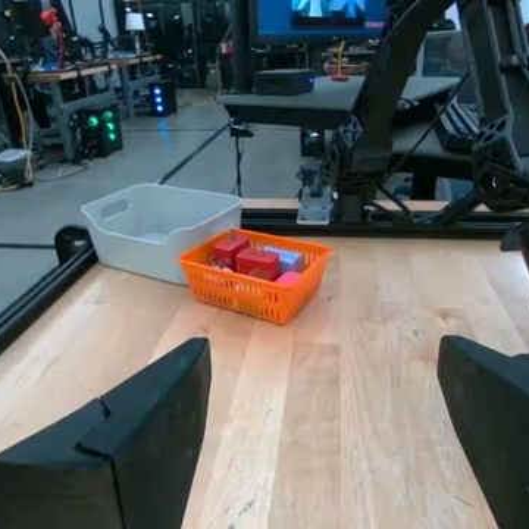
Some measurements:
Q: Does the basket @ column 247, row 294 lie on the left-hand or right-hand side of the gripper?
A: left
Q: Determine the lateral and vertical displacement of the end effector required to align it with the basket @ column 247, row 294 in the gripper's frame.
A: left: 4.6 cm / down: 14.8 cm
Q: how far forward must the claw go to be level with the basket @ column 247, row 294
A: 38.4 cm
